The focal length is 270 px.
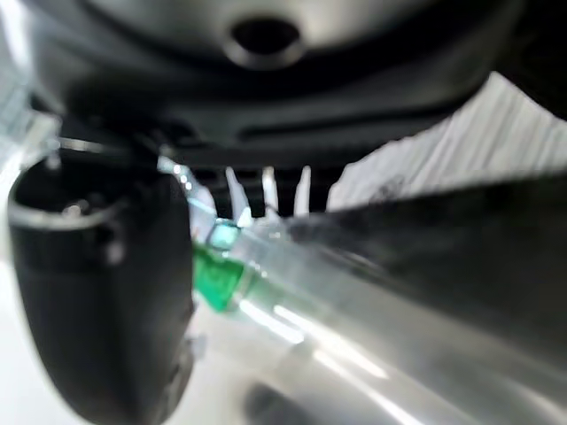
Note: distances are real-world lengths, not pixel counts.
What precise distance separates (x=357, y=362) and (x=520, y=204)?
0.397 ft

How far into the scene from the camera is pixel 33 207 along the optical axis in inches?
2.28

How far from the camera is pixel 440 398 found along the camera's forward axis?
0.125 m

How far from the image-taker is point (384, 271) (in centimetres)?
16.7

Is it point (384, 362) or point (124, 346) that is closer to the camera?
point (124, 346)

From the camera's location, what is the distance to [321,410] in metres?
0.160

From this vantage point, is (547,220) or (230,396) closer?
(547,220)

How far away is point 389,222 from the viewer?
0.180 meters

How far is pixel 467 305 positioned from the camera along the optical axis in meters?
0.130

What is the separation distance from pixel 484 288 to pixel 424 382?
0.055m

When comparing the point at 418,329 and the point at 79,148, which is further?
the point at 418,329

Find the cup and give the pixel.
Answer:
(219, 275)

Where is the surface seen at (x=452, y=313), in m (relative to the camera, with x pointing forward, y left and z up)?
(0.133, -0.084, -0.046)

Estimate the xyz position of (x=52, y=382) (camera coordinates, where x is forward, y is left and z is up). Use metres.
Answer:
(0.071, 0.062, -0.044)

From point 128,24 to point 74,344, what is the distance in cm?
7.3

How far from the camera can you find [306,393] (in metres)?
0.172

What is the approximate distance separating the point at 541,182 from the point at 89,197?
0.190 meters

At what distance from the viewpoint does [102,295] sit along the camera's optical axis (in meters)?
0.063
